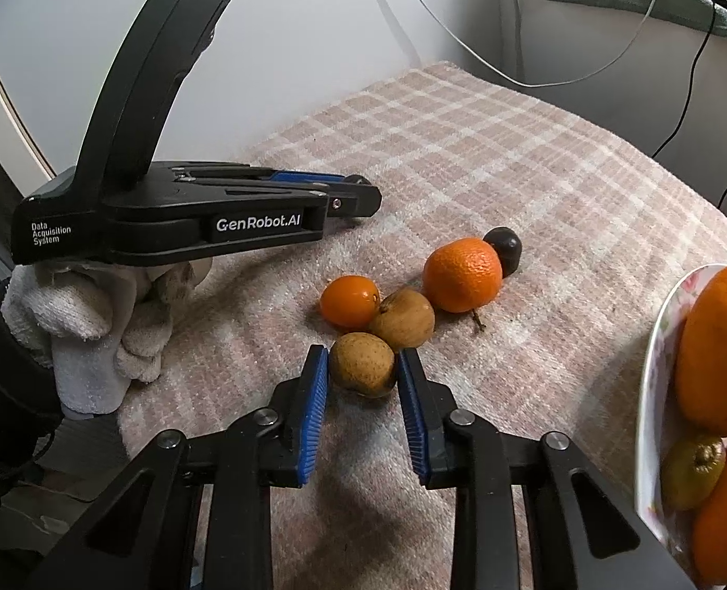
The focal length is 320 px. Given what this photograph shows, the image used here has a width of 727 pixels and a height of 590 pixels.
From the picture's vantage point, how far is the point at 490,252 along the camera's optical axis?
0.442 feet

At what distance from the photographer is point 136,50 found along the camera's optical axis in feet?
0.184

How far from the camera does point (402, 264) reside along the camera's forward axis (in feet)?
0.559

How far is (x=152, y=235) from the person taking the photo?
7.7 cm

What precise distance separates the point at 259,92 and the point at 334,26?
11.1 cm

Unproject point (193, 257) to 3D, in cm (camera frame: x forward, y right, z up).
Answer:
(8.8, -5.2, 1.1)

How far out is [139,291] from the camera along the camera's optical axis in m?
0.120

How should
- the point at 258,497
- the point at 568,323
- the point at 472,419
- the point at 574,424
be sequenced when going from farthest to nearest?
the point at 568,323, the point at 574,424, the point at 472,419, the point at 258,497

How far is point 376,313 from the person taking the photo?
13.9cm

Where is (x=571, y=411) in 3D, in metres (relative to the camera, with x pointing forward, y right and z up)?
(0.110, 0.089, -0.051)

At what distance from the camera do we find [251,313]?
0.170 m

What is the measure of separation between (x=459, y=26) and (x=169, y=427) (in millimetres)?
534

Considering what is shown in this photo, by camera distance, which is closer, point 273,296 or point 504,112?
point 273,296

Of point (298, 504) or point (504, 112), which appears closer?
point (298, 504)

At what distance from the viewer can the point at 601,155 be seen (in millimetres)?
191

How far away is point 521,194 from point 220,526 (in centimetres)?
22.0

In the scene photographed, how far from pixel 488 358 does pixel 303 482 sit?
96 mm

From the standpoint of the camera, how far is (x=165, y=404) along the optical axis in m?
0.146

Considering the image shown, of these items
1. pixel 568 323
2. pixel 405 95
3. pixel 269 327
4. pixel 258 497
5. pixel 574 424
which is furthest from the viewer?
pixel 405 95

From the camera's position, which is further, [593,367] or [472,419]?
[593,367]

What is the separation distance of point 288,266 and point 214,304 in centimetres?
5.1

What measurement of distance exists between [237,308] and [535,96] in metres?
0.513

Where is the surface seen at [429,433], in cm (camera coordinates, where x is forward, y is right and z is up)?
(7.6, 1.7, -3.6)
